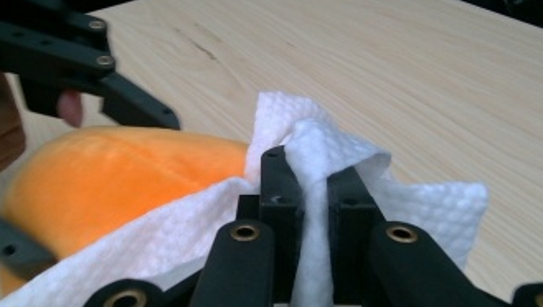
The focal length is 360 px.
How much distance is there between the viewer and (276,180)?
85mm

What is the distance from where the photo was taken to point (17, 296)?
81mm

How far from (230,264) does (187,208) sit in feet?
0.126

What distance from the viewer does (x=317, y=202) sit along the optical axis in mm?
86

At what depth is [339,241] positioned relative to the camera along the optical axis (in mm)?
76

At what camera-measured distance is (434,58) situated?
36.7 cm

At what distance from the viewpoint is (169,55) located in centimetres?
37.4

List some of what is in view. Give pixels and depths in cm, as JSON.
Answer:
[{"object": "bunched white tissue", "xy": [302, 141], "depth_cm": 9.7}]

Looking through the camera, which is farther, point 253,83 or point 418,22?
point 418,22

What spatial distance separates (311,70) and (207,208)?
0.279m

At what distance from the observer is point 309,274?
0.078 metres

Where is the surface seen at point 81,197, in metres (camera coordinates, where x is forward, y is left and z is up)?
(0.100, 0.053, -0.012)

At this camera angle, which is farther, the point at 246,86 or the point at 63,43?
the point at 246,86

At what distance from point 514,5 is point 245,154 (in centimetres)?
183.6

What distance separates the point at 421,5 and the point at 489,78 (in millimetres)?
169

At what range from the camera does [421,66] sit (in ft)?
1.170

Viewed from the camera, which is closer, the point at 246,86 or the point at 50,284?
the point at 50,284

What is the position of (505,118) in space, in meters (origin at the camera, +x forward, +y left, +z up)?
(0.300, -0.195, 0.030)
